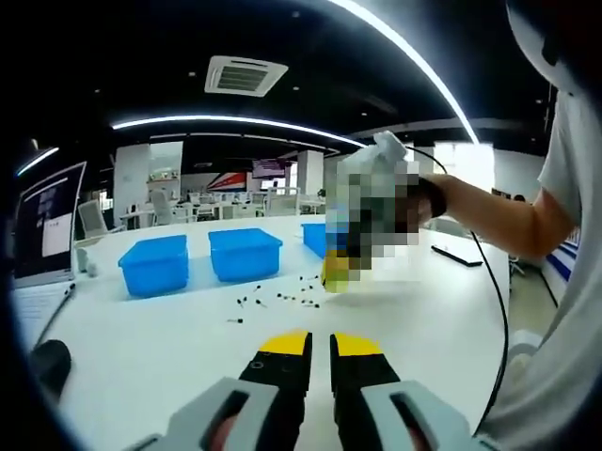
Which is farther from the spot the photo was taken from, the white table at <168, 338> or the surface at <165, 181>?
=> The surface at <165, 181>
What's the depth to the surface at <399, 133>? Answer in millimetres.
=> Around 3936 millimetres
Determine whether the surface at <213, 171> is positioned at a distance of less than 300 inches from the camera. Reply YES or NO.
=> YES
